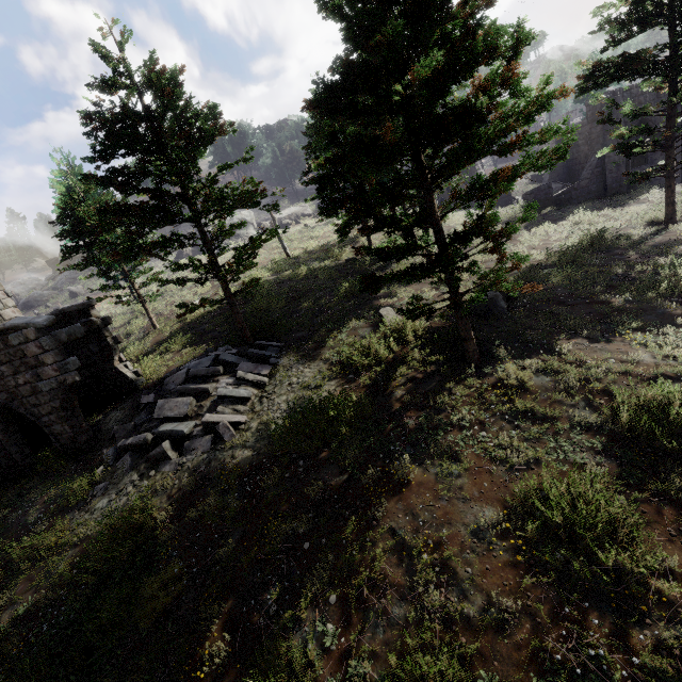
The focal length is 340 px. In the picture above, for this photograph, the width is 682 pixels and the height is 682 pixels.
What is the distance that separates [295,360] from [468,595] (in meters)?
8.98

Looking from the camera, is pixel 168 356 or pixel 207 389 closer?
pixel 207 389

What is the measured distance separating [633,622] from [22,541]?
44.7ft

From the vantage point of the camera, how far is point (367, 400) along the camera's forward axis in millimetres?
8867

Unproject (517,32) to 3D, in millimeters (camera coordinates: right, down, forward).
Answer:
(3313, -5796, 6406)

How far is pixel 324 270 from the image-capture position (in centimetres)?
2359

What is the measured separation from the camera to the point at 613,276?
477 inches

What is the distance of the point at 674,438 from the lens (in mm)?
5875

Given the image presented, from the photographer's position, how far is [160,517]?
8492 mm

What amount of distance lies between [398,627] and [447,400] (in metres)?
4.70

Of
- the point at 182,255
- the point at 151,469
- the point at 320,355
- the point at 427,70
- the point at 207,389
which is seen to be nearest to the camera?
the point at 427,70

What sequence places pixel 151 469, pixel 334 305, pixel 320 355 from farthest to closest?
pixel 334 305, pixel 320 355, pixel 151 469

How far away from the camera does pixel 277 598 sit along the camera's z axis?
5773mm

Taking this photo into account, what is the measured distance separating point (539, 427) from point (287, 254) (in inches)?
1031

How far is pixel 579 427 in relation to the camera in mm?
6793

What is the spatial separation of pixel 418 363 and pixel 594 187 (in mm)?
21837

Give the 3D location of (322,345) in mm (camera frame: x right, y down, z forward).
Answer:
(-718, 185, 13125)

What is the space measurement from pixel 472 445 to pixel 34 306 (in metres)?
68.5

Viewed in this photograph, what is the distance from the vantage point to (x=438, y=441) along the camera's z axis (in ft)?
23.9

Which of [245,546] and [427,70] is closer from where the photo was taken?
[427,70]

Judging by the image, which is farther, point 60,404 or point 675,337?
point 60,404

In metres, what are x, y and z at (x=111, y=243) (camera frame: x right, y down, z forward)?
(-7.69, -3.26, 11.41)

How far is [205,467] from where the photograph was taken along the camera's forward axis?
30.3 ft
